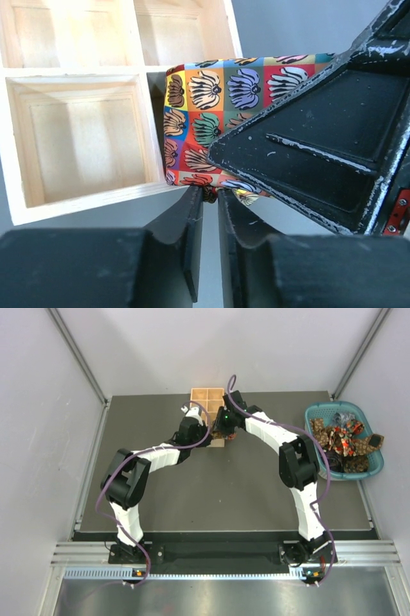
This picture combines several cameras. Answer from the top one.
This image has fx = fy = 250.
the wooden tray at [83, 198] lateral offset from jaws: left 70 millimeters
